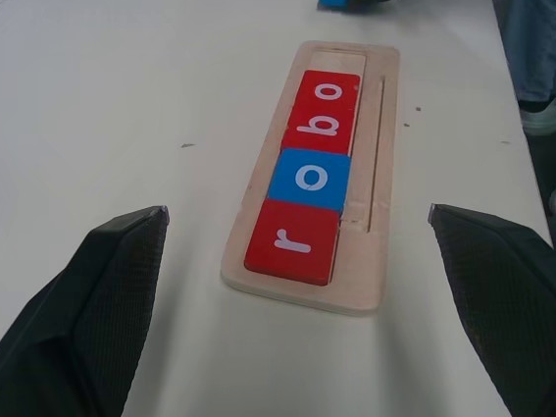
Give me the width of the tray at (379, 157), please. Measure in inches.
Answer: roughly 2.5 in
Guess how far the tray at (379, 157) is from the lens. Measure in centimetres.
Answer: Roughly 18.8 cm.
